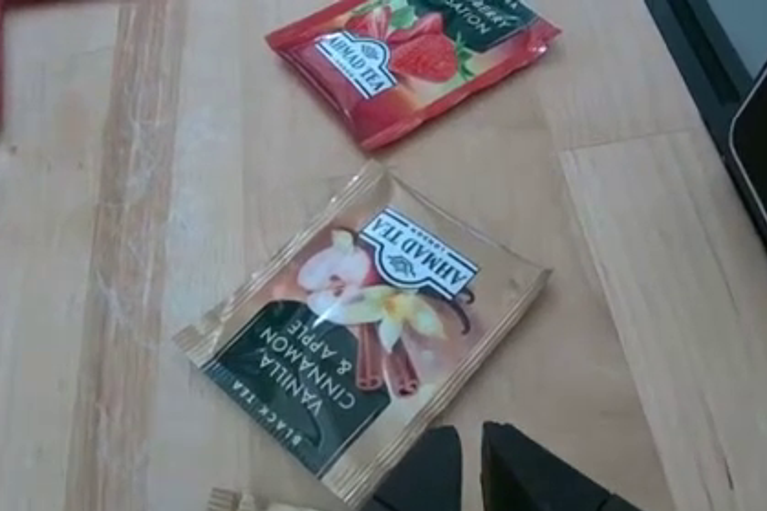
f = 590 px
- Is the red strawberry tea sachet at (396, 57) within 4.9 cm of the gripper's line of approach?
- no
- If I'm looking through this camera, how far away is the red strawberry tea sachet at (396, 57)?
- 18.5 cm
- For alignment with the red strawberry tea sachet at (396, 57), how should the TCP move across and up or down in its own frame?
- left 1.4 cm, up 7.4 cm
